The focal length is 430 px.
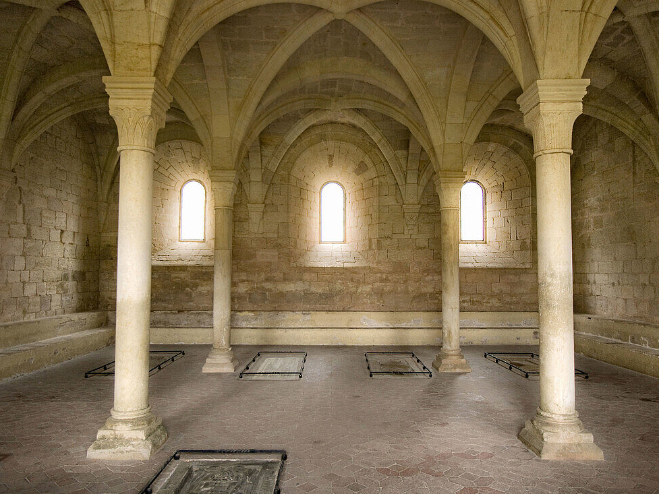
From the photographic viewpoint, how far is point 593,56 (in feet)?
26.7

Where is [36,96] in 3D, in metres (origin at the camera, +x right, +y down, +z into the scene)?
(-5.85, -3.02, 8.71)

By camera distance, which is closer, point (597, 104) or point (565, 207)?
point (565, 207)

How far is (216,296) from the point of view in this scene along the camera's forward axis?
8723 mm

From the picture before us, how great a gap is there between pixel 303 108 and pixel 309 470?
28.6ft

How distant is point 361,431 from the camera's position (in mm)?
5234

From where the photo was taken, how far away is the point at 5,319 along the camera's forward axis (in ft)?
28.8

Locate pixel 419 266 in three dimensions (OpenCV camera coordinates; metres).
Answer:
(2.58, 0.56, 12.26)

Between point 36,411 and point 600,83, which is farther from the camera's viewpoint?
point 600,83

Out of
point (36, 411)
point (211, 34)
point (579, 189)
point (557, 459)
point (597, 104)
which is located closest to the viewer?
point (557, 459)

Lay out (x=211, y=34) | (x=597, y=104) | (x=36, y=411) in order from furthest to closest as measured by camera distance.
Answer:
(x=597, y=104), (x=211, y=34), (x=36, y=411)

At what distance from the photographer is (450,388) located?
718cm

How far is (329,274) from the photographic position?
12.3 meters

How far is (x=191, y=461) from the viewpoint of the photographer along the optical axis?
4.31 m

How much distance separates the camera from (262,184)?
40.0 ft

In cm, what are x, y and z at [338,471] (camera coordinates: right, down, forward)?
(9, 218, 417)

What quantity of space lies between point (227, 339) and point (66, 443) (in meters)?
3.94

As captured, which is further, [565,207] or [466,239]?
[466,239]

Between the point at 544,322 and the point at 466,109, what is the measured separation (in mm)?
5089

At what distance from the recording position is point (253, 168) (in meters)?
12.1

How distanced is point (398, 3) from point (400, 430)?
6.48m

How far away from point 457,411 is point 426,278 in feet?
21.2

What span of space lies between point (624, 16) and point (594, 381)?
609cm
